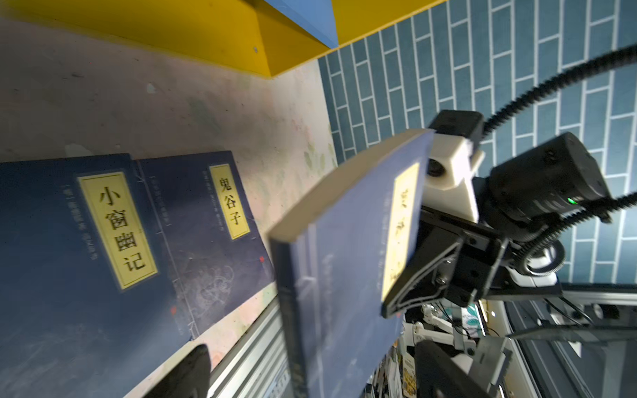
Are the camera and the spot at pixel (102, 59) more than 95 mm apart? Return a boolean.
True
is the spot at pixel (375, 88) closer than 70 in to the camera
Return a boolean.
True
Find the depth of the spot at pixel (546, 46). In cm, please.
Roughly 56.9 cm.
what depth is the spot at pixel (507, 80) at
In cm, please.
Roughly 60.7 cm.
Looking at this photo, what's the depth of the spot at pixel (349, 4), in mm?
Roughly 369 mm.
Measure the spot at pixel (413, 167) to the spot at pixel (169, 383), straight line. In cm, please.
Roughly 11.9 cm.
